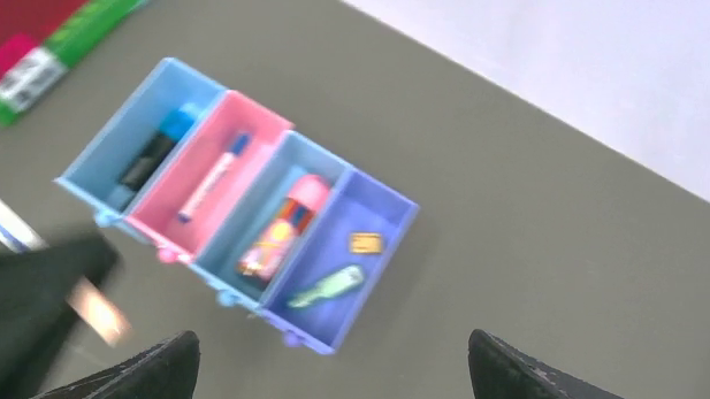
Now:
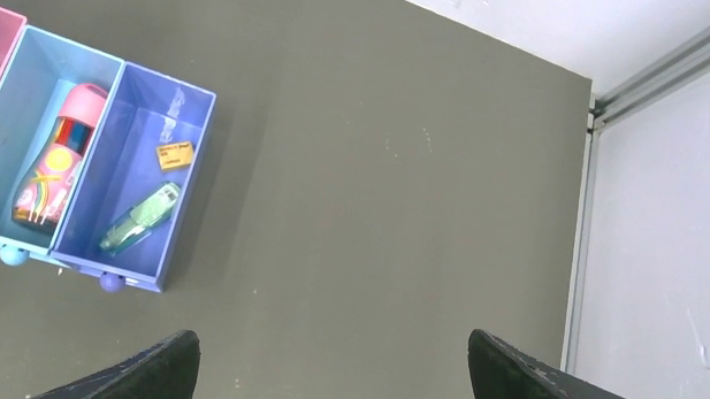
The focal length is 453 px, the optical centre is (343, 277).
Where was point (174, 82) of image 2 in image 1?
[383, 188]
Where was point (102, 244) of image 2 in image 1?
[289, 303]
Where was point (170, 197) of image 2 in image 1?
[352, 277]
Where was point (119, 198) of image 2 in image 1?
[311, 268]
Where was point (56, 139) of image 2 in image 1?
[281, 214]
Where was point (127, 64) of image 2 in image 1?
[354, 170]
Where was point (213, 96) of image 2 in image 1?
[414, 205]
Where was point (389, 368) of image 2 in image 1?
out of view
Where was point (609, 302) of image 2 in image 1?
out of view
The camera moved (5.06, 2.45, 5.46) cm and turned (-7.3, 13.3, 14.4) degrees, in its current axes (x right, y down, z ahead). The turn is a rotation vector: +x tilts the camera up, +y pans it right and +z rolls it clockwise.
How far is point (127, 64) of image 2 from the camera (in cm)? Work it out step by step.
Match in image 1: (354, 170)
Lens distortion: small
With the camera's turn undone = (354, 170) rotated by (7.3, -13.3, -14.4) degrees = (210, 117)
Disparity in x = 210 − 127 = 83 px
Pixels from centre = 210 − 343 = -133 px
Depth = (focal length × move right − pixels from centre × move ahead) ÷ disparity = (453 × 5.06 − (-133) × 5.46) ÷ 83 = (2292.18 − (-726.18)) ÷ 83 = 3018.36 ÷ 83 = 36.4 cm
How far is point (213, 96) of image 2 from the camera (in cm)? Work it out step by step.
Match in image 1: (414, 205)
Lens distortion: small
With the camera's turn undone = (414, 205) rotated by (7.3, -13.3, -14.4) degrees = (282, 142)
Disparity in x = 282 − 213 = 69 px
Pixels from centre = 282 − 343 = -61 px
Depth = (focal length × move right − pixels from centre × move ahead) ÷ disparity = (453 × 5.06 − (-61) × 5.46) ÷ 69 = (2292.18 − (-333.06)) ÷ 69 = 2625.24 ÷ 69 = 38.0 cm
